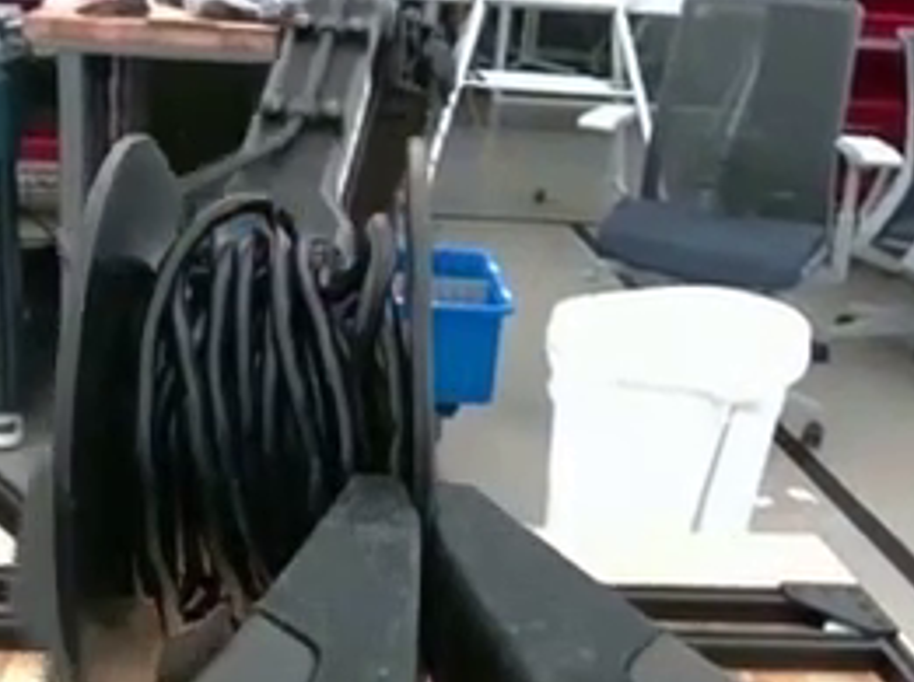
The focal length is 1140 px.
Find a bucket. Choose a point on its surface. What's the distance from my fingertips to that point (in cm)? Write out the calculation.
Where the fingertips would meet: at (423, 524), depth ≈ 10.9 cm
Bucket: at (677, 358), depth ≈ 181.8 cm
Ahead = object depth - fingertip depth = 181.8 - 10.9 = 170.9 cm
Right of the fingertips ≈ 57.3 cm
Down from the fingertips ≈ 2.5 cm
Distance = sqrt(ahead^2 + right^2 + down^2) = sqrt(170.9^2 + 57.3^2 + 2.5^2) = 180.3 cm
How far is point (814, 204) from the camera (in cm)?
290.4
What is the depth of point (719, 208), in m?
3.06
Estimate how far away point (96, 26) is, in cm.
235.9
